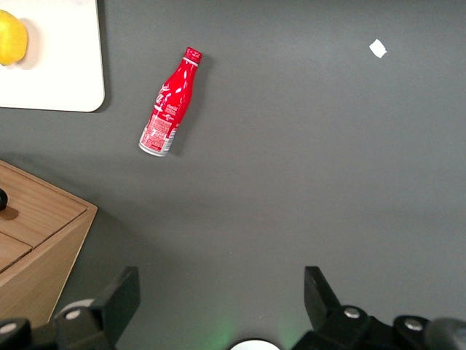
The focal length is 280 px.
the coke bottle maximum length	19 centimetres
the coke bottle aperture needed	5 centimetres
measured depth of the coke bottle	45 centimetres
